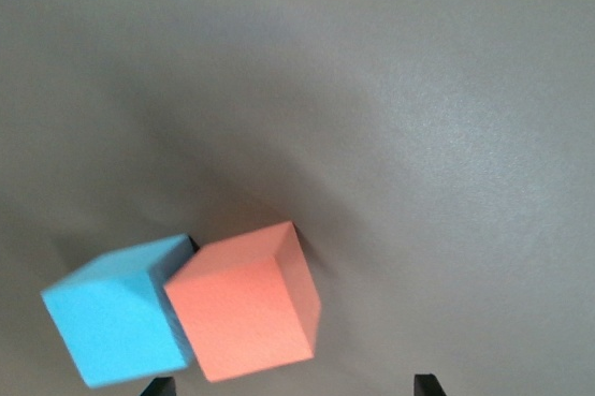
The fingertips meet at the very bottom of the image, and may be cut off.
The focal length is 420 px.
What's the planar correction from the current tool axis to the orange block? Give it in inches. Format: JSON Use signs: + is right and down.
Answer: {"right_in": -1.1, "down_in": -0.8}
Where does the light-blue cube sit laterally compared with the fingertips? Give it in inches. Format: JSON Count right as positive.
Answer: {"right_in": -3.8}
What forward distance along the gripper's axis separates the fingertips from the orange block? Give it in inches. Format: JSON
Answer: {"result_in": 1.8}
